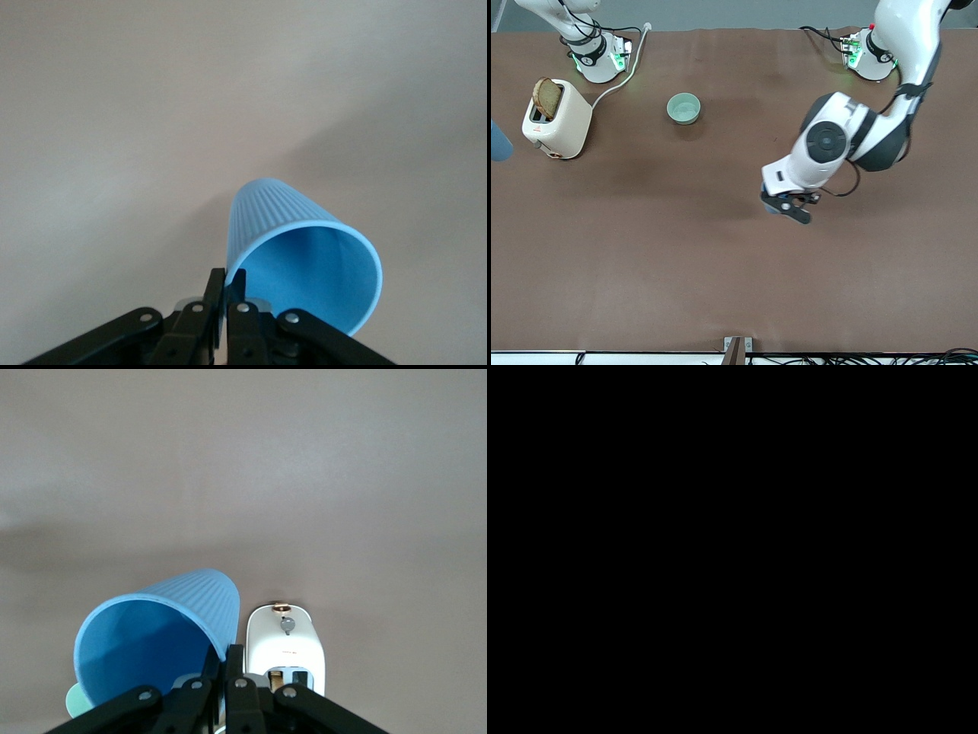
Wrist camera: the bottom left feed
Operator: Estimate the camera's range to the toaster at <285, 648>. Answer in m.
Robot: About 0.491 m
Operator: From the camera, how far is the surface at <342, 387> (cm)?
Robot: About 55.9 cm
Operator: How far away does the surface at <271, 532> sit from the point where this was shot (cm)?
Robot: About 61.6 cm
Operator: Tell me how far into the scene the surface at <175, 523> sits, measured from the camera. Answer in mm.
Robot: About 619 mm
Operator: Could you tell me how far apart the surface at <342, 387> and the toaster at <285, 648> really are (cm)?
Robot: About 49.6 cm
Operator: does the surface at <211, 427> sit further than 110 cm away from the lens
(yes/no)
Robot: No
